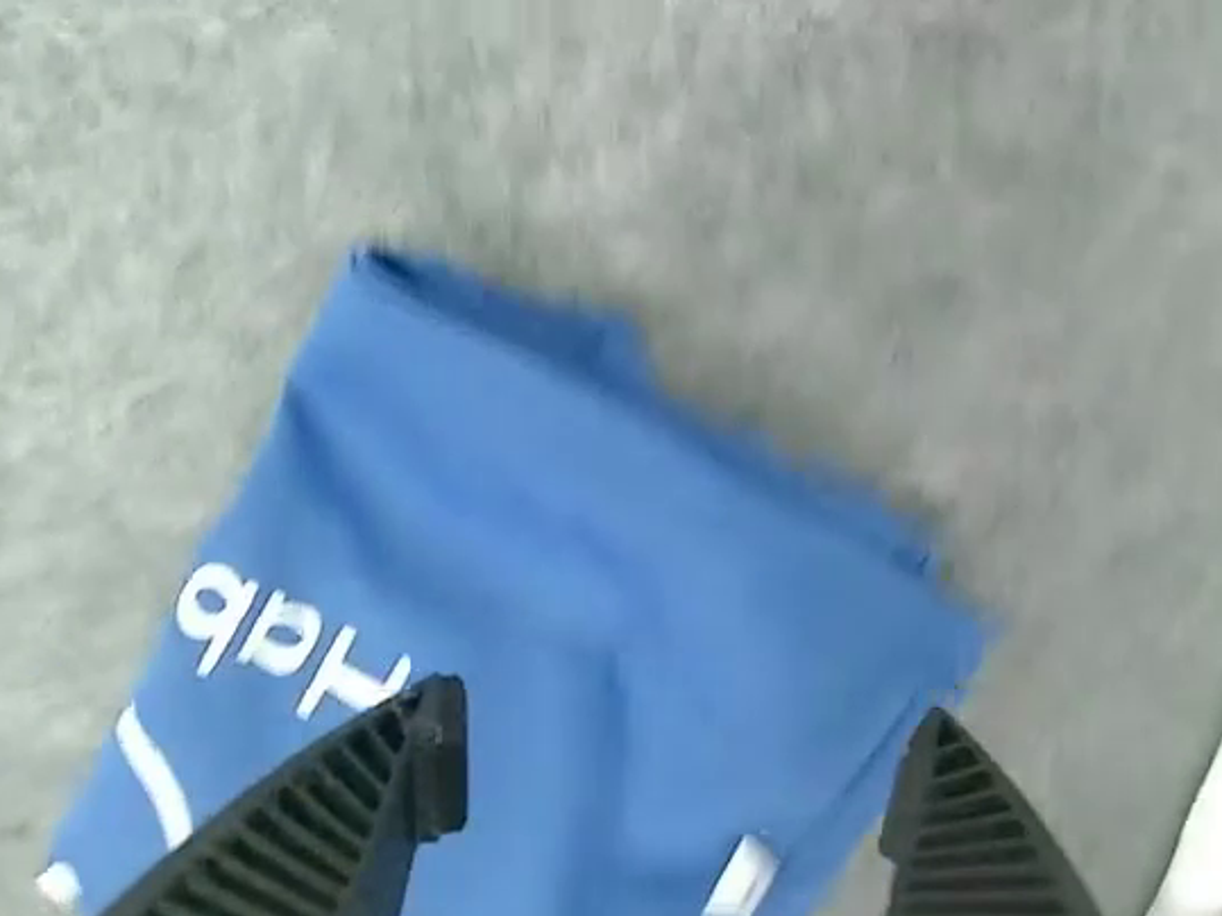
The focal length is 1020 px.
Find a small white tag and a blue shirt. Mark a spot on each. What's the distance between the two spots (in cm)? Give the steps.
Small white tag: pixel (737, 894), depth ~ 23.0 cm
Blue shirt: pixel (703, 645), depth ~ 22.3 cm
Gap in the image plane ~ 5.7 cm
Depth gap = 23.0 - 22.3 = 0.7 cm
Straight-line distance = sqrt(gap in the image plane**2 + depth gap**2) = sqrt(5.7**2 + 0.7**2) = 5.7 cm
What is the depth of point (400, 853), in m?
0.12
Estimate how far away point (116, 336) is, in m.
0.22
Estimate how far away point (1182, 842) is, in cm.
21.9
